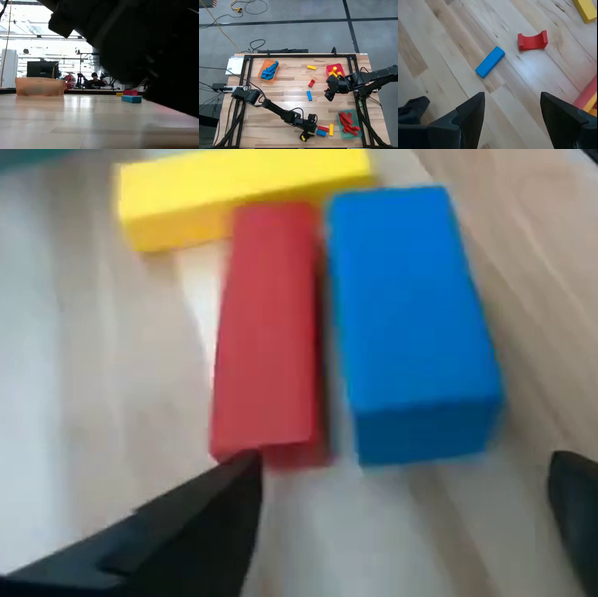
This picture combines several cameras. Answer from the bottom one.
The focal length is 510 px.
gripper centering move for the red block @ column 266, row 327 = 0.033 metres left, then 0.027 metres up
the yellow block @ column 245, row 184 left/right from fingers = 0.045 metres left
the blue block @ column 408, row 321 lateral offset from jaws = 0.001 metres left
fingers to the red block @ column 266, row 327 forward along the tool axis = 0.023 metres
